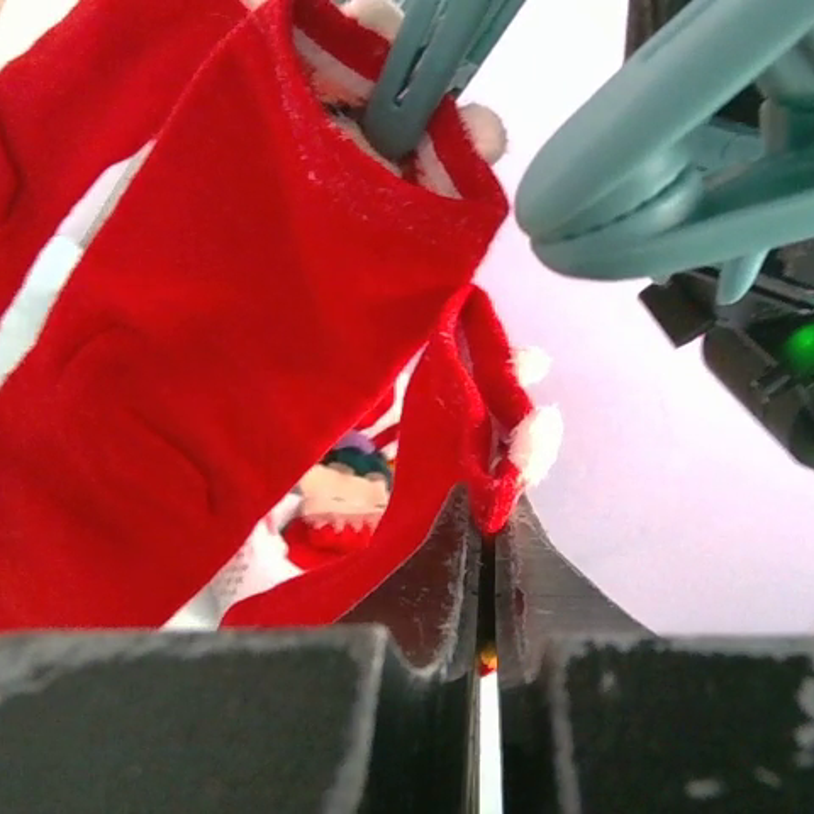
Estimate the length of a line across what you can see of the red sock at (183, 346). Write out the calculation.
Real size ≈ 7.4 cm
Opposite edges: (73, 273), (331, 445)
Size in pixels = √((331 - 73)² + (445 - 273)²) = 310 px
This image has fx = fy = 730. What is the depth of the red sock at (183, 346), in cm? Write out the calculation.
Depth = focal length · real size / size in pixels = 730 · 7.4 / 310 = 17.4 cm
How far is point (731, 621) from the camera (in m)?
0.865
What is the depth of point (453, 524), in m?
0.116
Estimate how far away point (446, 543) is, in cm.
10.7
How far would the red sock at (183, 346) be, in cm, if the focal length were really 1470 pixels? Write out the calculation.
Depth = focal length · real size / size in pixels = 1470 · 7.4 / 310 = 35.1 cm
